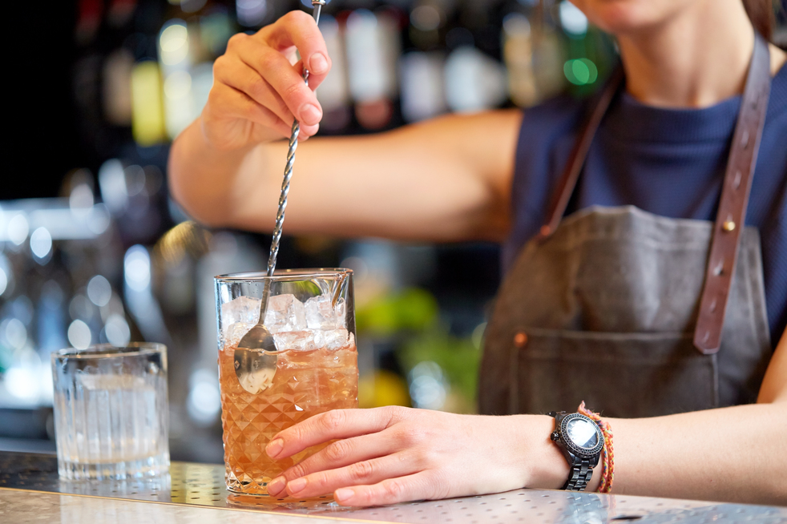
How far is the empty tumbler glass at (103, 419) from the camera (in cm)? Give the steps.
Edge pixels: (110, 345), (110, 478)
Physical span ~ 9.5 cm
Span in the image = 478 - 345 = 133 px
Focal length ~ 1830 px
Depth = focal length * physical span / span in the image = 1830 * 9.5 / 133 = 130.7 cm
